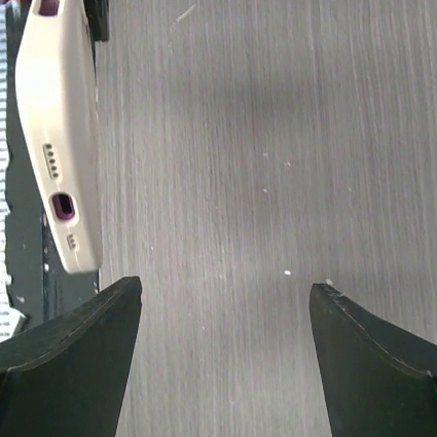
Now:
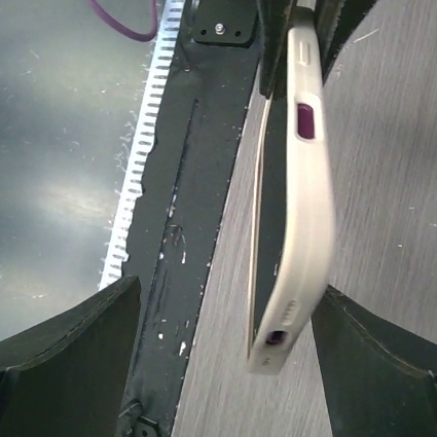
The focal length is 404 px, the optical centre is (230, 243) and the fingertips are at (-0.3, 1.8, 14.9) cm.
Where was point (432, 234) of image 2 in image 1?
[289, 172]
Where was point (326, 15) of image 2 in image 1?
out of view
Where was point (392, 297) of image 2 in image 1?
[271, 240]
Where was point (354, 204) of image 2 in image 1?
[215, 164]
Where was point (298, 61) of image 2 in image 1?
out of view
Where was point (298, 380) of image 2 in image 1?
[211, 343]
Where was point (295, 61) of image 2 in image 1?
out of view
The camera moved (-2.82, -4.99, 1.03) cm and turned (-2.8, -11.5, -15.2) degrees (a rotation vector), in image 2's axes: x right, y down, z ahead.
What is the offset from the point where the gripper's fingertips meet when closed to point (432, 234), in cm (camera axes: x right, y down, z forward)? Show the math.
Match in image 1: (289, 172)
Lens distortion: small
With the camera's turn undone = (289, 172) rotated by (2.8, 11.5, 15.2) degrees = (396, 177)
Parallax in y = 177 - 234 = -57 px
Pixels from centre = 177 - 243 = -66 px
Depth = (focal length * move down - pixels from centre * move ahead) / parallax = (404 * (-4.99) - (-66) * 1.03) / (-57) = (-2015.96 - (-67.98)) / (-57) = -1947.98 / (-57) = 34.2 cm
Right of the camera = (x - centre x) * depth / focal length = (432 - 230) * 34.2 / 404 = 17.1 cm
Down from the camera = (y - centre y) * depth / focal length = (234 - 243) * 34.2 / 404 = -0.8 cm
Offset = (right, down, depth) - fingertips = (17.1, -0.8, 34.2) - (-0.3, 1.8, 14.9) = (17.4, -2.6, 19.3) cm
Between the fingers? no
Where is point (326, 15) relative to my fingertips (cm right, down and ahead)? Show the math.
Match in image 1: out of view, so can't triangulate
Depth ≈ 14.7 cm
Right of the camera = (x - centre x) * depth / focal length = (326 - 230) * 14.7 / 404 = 3.5 cm
Down from the camera = (y - centre y) * depth / focal length = (15 - 243) * 14.7 / 404 = -8.3 cm
Offset = (right, down, depth) - fingertips = (3.5, -8.3, 14.7) - (-0.3, 1.8, 14.9) = (3.8, -10.1, -0.2) cm
Between the fingers? no
